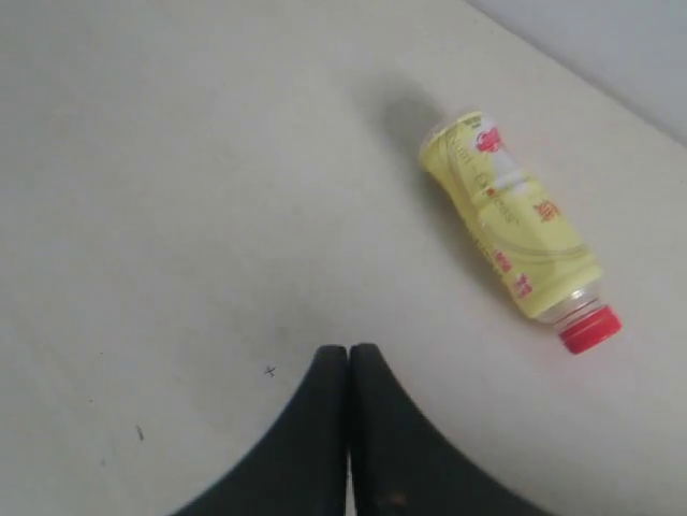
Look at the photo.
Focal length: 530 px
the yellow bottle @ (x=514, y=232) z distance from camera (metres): 0.393
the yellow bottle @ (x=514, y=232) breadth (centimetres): 6.5
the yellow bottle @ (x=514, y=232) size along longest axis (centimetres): 19.7
